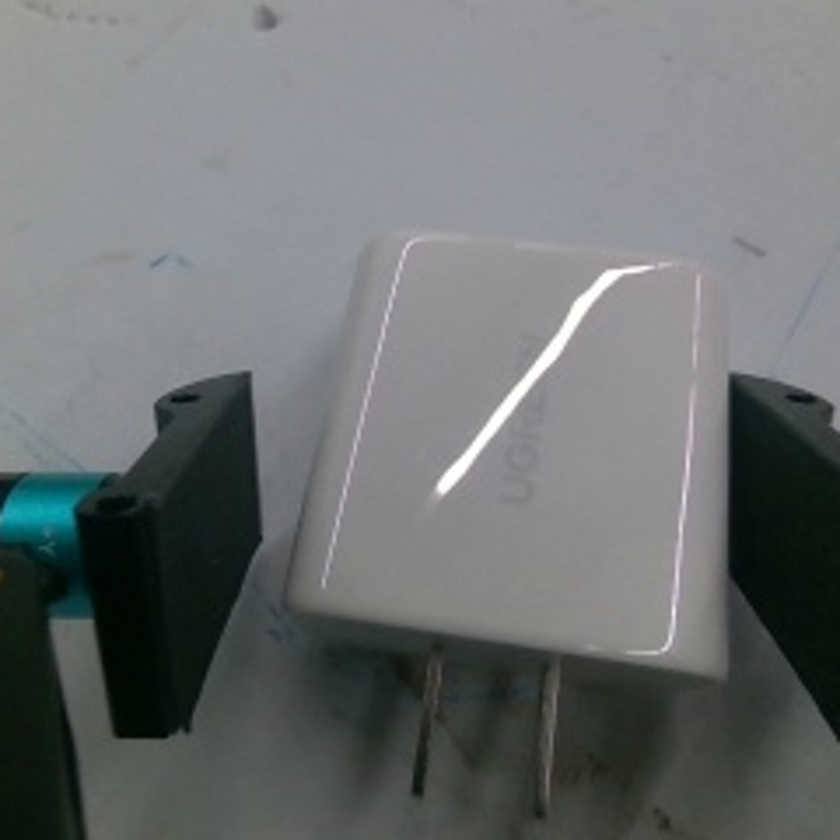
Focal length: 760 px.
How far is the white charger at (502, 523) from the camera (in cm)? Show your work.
Real size ≈ 4.1 cm
Edge pixels: (307, 503), (721, 546)
Size in the image = √((721 − 307)² + (546 − 503)²) = 416 px
Distance = focal length × real size ÷ size in the image = 760 × 4.1 ÷ 416 = 7.5 cm
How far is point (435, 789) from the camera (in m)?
0.093
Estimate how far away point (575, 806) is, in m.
0.092
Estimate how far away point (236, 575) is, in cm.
8.7
